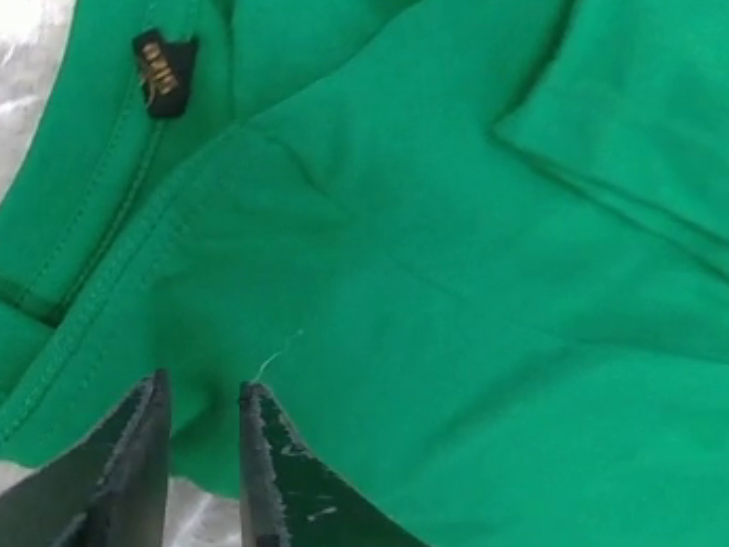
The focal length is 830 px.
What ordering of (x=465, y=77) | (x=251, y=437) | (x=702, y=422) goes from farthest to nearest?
(x=702, y=422)
(x=465, y=77)
(x=251, y=437)

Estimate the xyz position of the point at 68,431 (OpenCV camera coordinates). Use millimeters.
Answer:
(-64, 34, 172)

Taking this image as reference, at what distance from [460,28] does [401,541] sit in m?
0.147

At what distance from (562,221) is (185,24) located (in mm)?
107

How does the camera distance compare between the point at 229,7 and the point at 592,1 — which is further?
the point at 592,1

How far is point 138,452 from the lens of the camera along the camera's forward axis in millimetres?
103

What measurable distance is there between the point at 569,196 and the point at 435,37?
55 mm

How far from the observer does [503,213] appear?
21.4 centimetres

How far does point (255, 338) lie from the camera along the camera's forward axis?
188 millimetres

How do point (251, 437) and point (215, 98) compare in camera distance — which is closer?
point (251, 437)

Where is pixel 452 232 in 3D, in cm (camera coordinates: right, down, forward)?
(2.1, -1.0, 21.0)

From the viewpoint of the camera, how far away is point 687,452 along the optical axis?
248 millimetres

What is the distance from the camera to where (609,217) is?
0.226 metres

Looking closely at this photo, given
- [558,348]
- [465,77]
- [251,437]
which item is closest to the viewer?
[251,437]

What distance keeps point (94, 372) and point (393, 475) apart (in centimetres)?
7.9

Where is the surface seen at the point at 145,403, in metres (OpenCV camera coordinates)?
(-0.034, 0.020, 0.124)

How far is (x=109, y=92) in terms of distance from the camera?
17.6 centimetres

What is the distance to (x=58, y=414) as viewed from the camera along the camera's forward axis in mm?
170

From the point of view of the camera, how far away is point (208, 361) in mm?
183

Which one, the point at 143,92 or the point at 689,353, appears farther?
the point at 689,353

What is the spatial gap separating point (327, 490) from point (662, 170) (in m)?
0.159

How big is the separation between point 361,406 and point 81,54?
0.103m

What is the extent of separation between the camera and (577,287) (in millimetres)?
226
